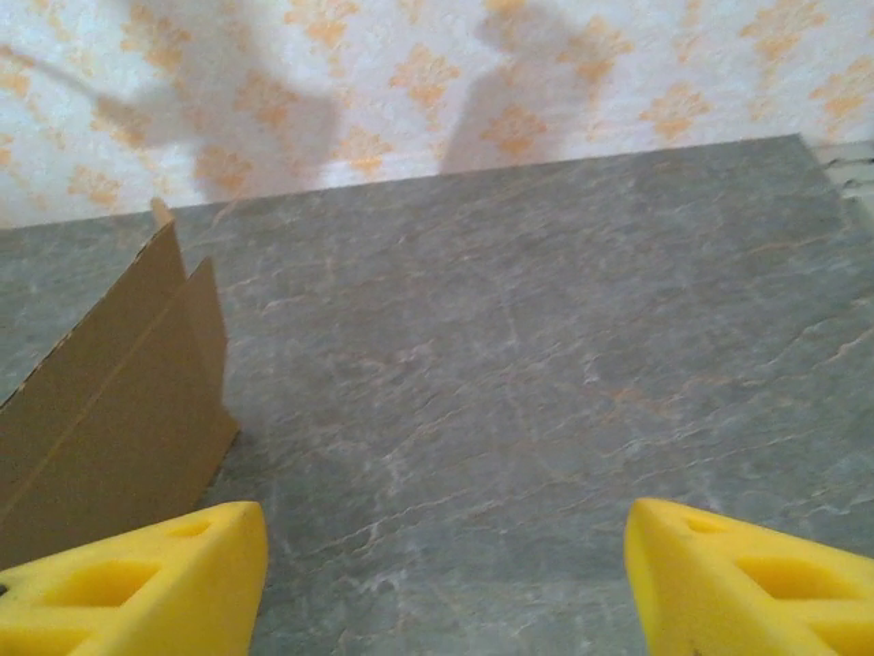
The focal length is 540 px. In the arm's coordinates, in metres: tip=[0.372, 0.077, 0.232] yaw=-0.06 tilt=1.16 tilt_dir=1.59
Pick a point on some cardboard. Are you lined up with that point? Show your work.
Cardboard: pixel (116, 431)
Going straight down, the gripper lands: below the picture
Error right in the picture: about -0.167 m
Error up in the picture: about 0.085 m
Picture right, in the arm's axes = (cos(yaw), sin(yaw)) = (cos(-0.06), sin(-0.06)) = (0.998, -0.060)
Picture up, in the arm's axes = (-sin(yaw), cos(yaw)) = (0.060, 0.998)
Move = error right * picture right + error up * picture up = -0.167 * (0.998, -0.060) + 0.085 * (0.060, 0.998) = (-0.162, 0.095) m
New position = tip + move = (0.372, 0.077) + (-0.162, 0.095) = (0.210, 0.172) m
Distance to move = sqrt((-0.162)^2 + 0.095^2) = 0.188 m
Lined up (within 0.02 m)? 0.188 >= 0.02, so no
